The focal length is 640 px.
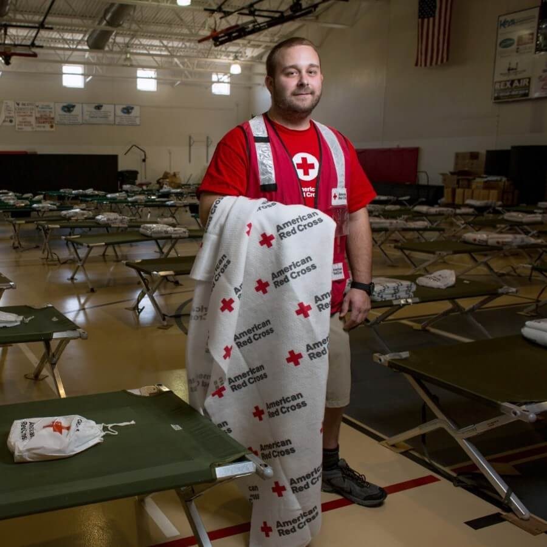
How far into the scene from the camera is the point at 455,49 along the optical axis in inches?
603

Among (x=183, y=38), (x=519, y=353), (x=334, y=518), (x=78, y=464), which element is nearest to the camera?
(x=78, y=464)

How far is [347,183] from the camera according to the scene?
89.6 inches

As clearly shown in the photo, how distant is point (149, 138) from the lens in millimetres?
24375

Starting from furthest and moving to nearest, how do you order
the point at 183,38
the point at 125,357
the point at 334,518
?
the point at 183,38 > the point at 125,357 > the point at 334,518

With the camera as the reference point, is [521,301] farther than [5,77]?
No

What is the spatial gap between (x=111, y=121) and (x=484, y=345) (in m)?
22.5

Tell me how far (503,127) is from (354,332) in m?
11.0

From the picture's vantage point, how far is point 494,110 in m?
14.5

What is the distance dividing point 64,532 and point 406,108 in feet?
54.3

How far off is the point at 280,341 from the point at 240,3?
18.6 meters

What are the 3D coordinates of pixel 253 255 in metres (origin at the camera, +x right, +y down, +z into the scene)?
(-0.06, -0.05, 1.92)

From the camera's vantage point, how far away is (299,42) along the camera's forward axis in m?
2.10

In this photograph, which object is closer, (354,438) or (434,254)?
(354,438)

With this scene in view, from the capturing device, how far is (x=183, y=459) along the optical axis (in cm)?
179

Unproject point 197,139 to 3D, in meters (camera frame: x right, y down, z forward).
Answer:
(-3.00, -5.32, 25.27)

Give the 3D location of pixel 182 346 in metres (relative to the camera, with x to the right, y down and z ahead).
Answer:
(-0.66, 0.53, 4.62)

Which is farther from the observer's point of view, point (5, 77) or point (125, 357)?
point (5, 77)

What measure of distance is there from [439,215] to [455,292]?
6970 mm

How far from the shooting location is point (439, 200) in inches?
603

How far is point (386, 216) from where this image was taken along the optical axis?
1031 centimetres

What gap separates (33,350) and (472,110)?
43.1ft

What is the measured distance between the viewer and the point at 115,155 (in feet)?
65.5
